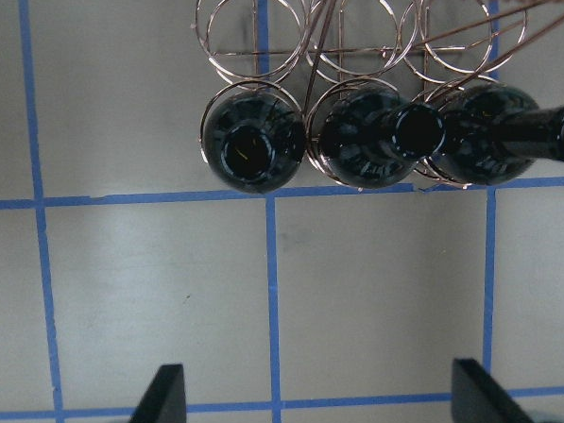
From the camera's viewpoint, the closer of the point at 23,107 and the point at 459,100 is the point at 459,100.
Along the camera's viewing axis, the point at 328,362 is 48.8 cm out.
The point at 459,100 lies at a distance from the point at 23,107 of about 41.9 cm.
Measured point to point, the point at 328,362 and the point at 271,211 are 18.1 cm apart.
The camera's distance to the point at 271,211 comes out to 46.6 cm.
As the crow flies, the point at 129,126 to the point at 498,333 is 45.9 cm.
Along the camera's viewing axis, the point at 213,269 is 47.3 cm out.
